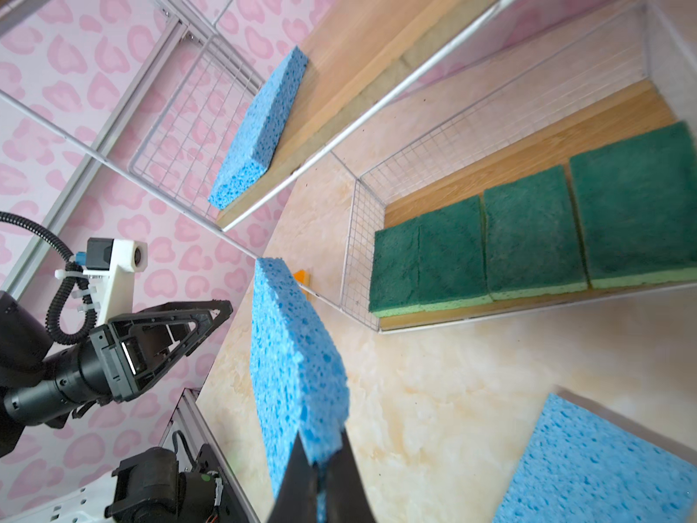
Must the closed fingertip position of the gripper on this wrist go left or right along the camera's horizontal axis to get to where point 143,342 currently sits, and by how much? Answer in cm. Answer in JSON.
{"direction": "left", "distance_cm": 17.0}

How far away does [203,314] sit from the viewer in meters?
0.26

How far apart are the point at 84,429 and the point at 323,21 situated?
82.5 cm

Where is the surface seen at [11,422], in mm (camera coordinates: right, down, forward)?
(-317, 142, 242)

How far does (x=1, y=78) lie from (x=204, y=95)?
0.36m

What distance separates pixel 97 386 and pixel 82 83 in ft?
1.99

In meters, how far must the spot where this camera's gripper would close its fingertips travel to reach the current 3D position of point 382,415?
0.27

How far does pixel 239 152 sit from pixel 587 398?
31.4 cm

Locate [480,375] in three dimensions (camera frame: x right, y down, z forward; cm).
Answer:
(12.4, 10.2, 29.4)

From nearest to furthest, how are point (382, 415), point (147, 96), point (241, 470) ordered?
point (382, 415) < point (241, 470) < point (147, 96)

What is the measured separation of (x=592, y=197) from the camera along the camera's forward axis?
0.875 ft

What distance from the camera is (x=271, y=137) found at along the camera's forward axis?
0.20 metres

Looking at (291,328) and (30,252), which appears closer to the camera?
(291,328)

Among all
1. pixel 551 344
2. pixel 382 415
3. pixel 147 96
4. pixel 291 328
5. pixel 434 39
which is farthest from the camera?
pixel 147 96

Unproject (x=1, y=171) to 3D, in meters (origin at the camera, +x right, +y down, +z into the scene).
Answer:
(-0.633, -0.155, 0.470)

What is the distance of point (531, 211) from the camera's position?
0.30 metres

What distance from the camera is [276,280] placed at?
13.7 cm

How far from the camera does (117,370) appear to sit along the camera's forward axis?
22.2cm

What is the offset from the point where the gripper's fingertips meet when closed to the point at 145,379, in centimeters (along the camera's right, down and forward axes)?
(-16.3, 4.3, 13.9)

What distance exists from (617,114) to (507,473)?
0.32 meters

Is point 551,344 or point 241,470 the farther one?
point 241,470

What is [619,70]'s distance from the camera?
1.102ft

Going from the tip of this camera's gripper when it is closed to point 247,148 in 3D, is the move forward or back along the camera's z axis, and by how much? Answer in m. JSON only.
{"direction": "forward", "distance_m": 0.102}

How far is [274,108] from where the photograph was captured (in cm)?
20.4

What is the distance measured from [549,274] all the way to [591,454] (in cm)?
12.2

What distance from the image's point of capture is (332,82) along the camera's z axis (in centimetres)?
17.4

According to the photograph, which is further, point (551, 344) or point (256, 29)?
point (256, 29)
